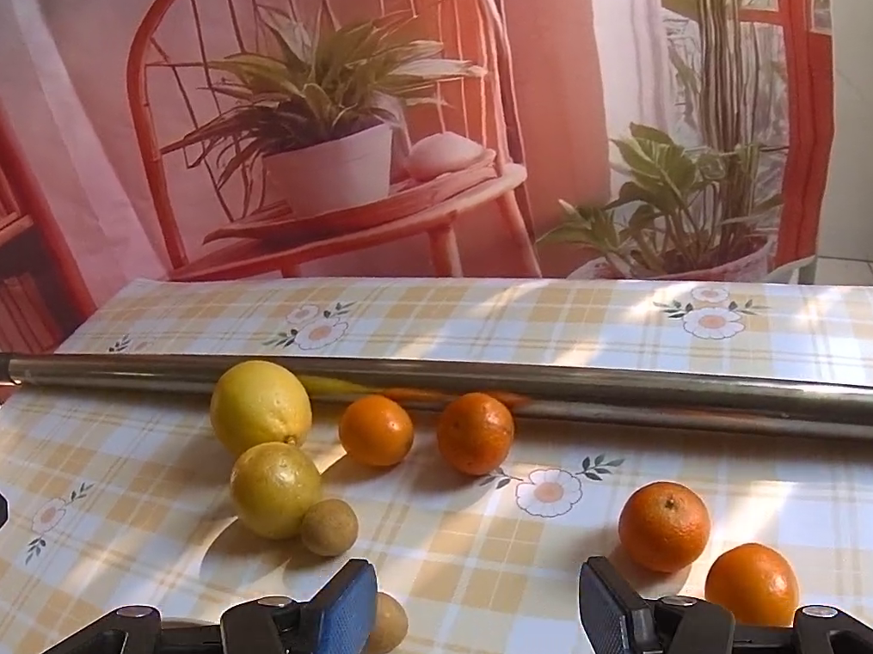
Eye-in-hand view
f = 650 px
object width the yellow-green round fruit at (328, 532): 3 centimeters
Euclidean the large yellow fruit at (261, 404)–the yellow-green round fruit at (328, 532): 8 centimeters
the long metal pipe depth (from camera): 29 centimeters
